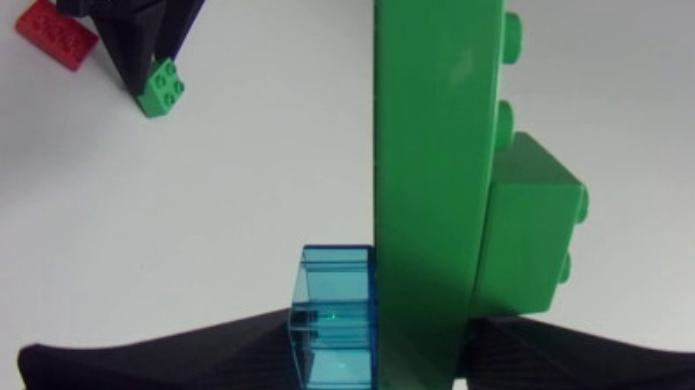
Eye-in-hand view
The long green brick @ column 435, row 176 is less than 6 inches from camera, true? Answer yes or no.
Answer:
Yes
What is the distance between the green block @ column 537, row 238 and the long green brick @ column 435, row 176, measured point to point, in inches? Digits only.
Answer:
1.3
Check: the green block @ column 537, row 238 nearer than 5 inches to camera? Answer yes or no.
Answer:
Yes
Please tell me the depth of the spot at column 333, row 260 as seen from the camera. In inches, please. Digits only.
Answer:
4.7
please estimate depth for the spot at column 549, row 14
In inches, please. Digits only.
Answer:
22.4
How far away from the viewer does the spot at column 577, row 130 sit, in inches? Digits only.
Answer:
22.5
